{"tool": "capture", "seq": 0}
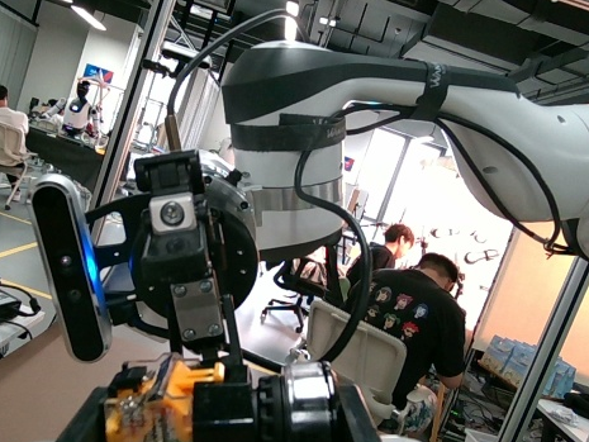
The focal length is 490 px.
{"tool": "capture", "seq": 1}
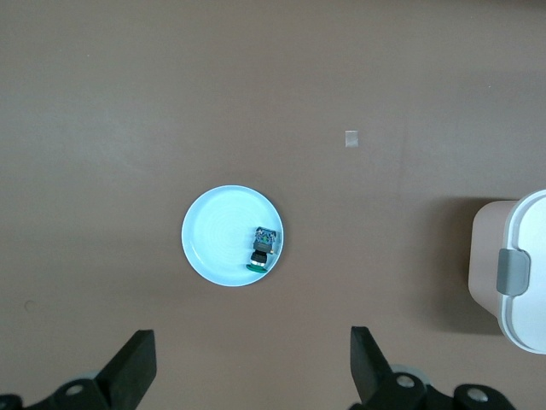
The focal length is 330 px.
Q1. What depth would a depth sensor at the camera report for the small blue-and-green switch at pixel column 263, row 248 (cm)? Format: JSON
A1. {"result_cm": 58.4}

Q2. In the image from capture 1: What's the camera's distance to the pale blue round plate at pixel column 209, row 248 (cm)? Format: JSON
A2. {"result_cm": 61.3}

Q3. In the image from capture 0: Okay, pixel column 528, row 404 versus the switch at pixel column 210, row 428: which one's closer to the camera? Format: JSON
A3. {"result": "switch at pixel column 210, row 428"}

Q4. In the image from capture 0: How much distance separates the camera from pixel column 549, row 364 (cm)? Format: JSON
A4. {"result_cm": 130.3}

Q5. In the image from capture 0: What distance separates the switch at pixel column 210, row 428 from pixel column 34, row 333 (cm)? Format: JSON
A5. {"result_cm": 119.7}

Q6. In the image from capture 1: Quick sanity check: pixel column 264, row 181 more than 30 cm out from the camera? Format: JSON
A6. {"result": true}

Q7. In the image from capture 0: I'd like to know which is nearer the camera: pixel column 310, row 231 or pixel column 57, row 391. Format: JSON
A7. {"result": "pixel column 310, row 231"}

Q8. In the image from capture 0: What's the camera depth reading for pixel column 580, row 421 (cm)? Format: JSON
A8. {"result_cm": 215.0}

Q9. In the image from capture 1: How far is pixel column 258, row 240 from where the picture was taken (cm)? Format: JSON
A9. {"result_cm": 58.5}

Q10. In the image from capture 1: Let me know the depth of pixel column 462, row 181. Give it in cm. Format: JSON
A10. {"result_cm": 60.2}

